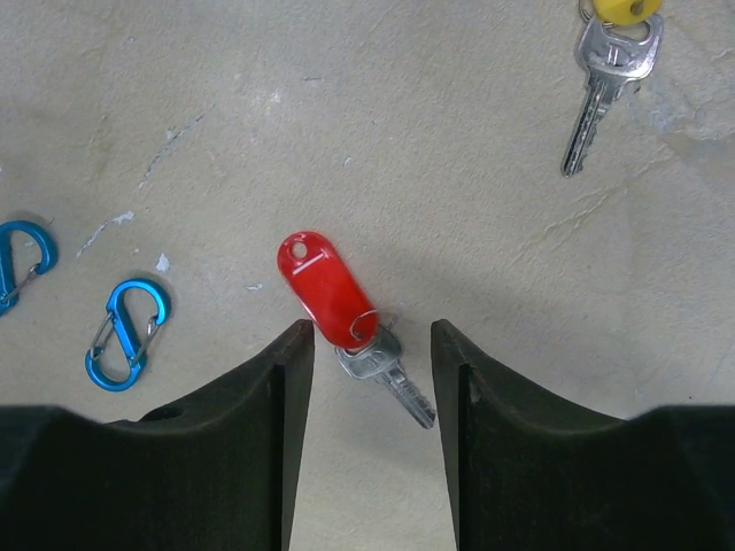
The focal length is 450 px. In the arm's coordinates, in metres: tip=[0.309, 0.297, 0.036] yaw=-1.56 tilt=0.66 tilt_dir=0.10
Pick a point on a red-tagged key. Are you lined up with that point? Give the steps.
Red-tagged key: pixel (310, 264)
Spot straight below the gripper: (376, 311)
Error right in the picture ≈ -0.024 m
Error up in the picture ≈ 0.017 m
Picture right, in the arm's axes = (cos(yaw), sin(yaw)) = (cos(-1.56), sin(-1.56)) = (0.011, -1.000)
Picture up, in the arm's axes = (-sin(yaw), cos(yaw)) = (1.000, 0.011)
Move = error right × picture right + error up × picture up = -0.024 × (0.011, -1.000) + 0.017 × (1.000, 0.011) = (0.017, 0.024) m
Goal = tip + move = (0.309, 0.297) + (0.017, 0.024) = (0.326, 0.321) m
Distance to move = √(0.017² + 0.024²) = 0.029 m
Lined up (within 0.02 m)? 0.029 ≥ 0.02, so no
